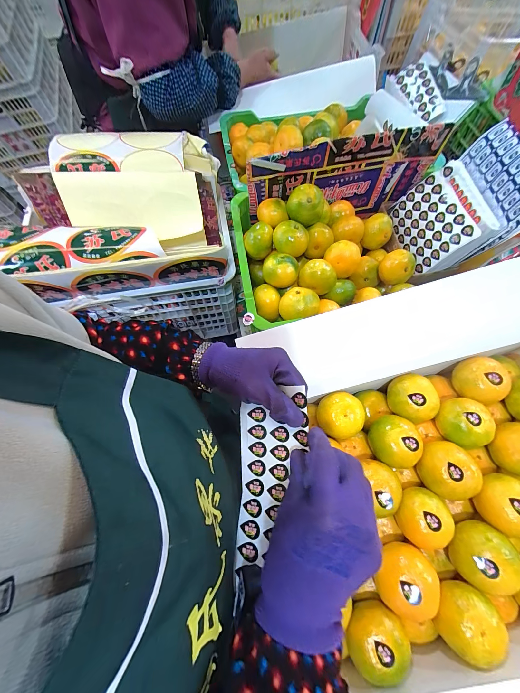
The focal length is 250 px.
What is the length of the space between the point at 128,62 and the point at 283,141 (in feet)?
1.113

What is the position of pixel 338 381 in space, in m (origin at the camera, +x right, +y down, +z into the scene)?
(0.113, 0.050, 0.356)

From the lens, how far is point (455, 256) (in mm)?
475

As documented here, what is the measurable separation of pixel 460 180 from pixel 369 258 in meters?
0.201

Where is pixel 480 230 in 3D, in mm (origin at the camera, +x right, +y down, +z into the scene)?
(391, -206, 436)

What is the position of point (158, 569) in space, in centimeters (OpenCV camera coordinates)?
(-5.4, 12.0, 13.5)

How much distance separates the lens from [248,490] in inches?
11.18

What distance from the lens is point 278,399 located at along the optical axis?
26.7 cm

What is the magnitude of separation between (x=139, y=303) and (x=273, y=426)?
0.438m

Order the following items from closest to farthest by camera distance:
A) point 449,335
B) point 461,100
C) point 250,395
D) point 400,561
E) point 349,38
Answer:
point 250,395
point 400,561
point 449,335
point 461,100
point 349,38

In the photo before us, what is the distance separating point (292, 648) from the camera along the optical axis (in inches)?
6.43

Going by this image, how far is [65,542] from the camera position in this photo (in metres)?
0.126

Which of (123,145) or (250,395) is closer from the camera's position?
(250,395)

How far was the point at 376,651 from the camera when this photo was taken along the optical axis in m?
0.273

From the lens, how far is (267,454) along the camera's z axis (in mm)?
286

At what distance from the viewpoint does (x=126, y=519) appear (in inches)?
4.91

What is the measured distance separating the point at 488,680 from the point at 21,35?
7.159 ft

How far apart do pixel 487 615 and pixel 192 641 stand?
0.333 m

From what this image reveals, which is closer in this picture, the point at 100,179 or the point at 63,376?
the point at 63,376

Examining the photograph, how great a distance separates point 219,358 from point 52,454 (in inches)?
6.70

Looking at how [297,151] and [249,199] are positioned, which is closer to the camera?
[297,151]

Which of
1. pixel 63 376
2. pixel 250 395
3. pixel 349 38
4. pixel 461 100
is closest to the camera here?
pixel 63 376

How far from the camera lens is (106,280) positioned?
1.540 feet
